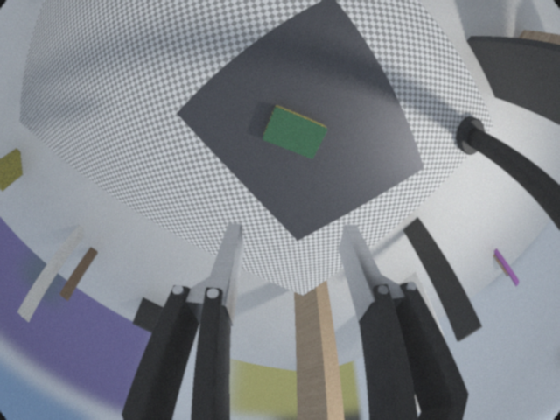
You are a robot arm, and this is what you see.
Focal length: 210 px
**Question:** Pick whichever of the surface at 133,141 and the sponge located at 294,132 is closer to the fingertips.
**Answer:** the sponge located at 294,132

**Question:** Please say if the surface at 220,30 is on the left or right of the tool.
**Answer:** left

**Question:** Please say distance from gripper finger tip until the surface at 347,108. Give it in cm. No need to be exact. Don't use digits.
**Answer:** thirty-one centimetres

